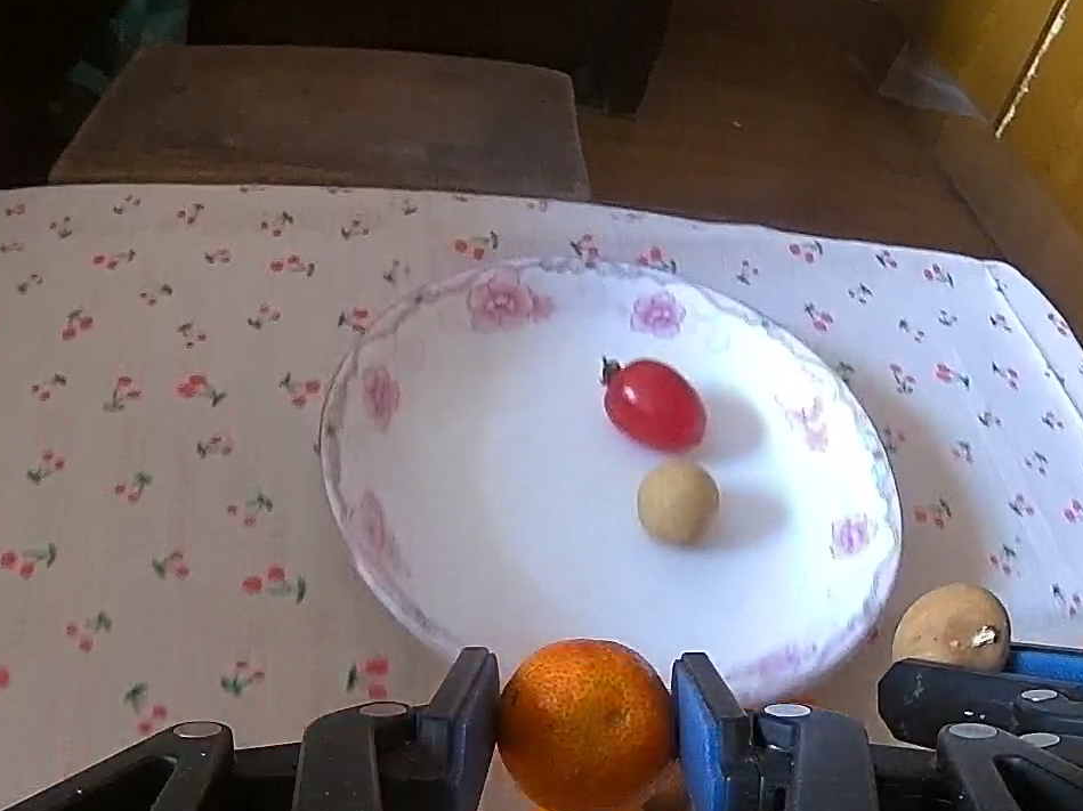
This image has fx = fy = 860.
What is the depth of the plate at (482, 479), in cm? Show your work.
Actual span ~ 18.1 cm
Edges: (321, 431), (900, 516)
Span in pixels = sqrt((900 - 321)**2 + (516 - 431)**2) = 585 px
Distance = focal length * actual span / span in pixels = 860 * 18.1 / 585 = 26.6 cm
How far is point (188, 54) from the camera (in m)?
0.43
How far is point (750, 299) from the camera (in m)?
0.38
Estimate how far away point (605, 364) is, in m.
0.29
